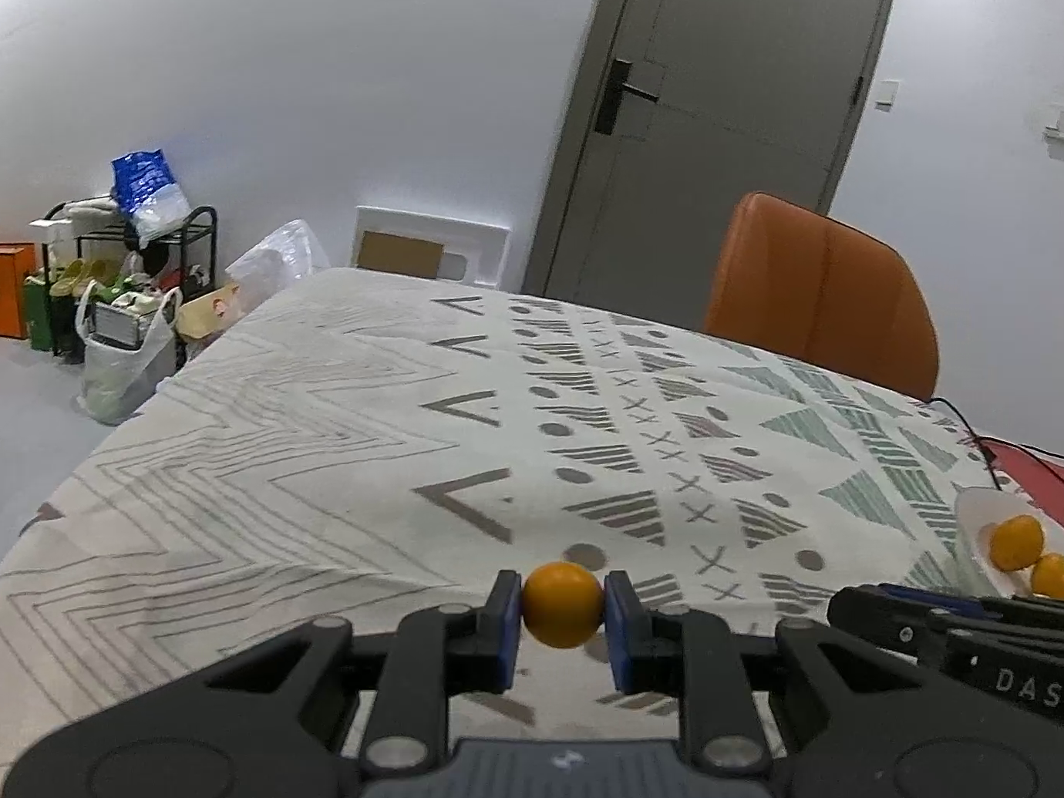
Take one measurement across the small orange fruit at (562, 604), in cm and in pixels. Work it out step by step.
Actual size ~ 2.2 cm
Edges: (562, 560), (562, 648)
Size in the image = 648 - 560 = 88 px
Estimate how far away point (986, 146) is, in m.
0.955
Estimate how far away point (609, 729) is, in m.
0.174
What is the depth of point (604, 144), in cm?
148.6
